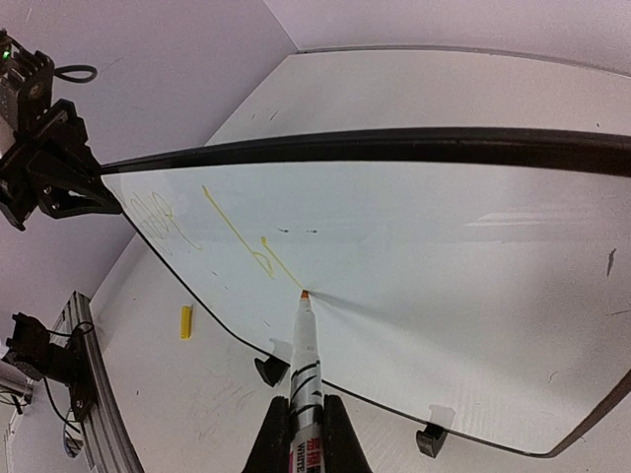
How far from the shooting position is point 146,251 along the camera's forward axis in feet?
1.873

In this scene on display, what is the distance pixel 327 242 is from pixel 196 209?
6.8 centimetres

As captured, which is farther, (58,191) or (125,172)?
(58,191)

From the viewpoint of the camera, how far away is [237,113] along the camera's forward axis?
0.670 metres

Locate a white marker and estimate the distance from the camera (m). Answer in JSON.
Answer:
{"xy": [308, 355], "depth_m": 0.108}

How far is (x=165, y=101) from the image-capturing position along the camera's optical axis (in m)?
0.598

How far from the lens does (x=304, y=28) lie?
646 millimetres

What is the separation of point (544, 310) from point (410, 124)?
35.5cm

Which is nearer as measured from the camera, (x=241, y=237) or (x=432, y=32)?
(x=241, y=237)

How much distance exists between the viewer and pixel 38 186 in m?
0.198

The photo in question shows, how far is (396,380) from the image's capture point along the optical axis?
0.173 meters

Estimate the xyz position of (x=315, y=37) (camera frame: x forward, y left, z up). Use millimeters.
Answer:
(657, -15, 437)

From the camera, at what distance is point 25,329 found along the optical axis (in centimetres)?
39.2

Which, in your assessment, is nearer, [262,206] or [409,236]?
[409,236]

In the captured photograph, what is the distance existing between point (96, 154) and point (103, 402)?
17.38 inches

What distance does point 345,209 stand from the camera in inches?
3.38

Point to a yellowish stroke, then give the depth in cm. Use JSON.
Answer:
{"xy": [256, 255], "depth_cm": 14.3}

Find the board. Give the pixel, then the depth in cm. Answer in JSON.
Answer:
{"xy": [414, 256], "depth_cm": 8.6}

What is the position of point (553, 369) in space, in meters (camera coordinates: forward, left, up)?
(0.087, -0.082, -0.044)

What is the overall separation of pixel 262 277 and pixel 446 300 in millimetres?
91
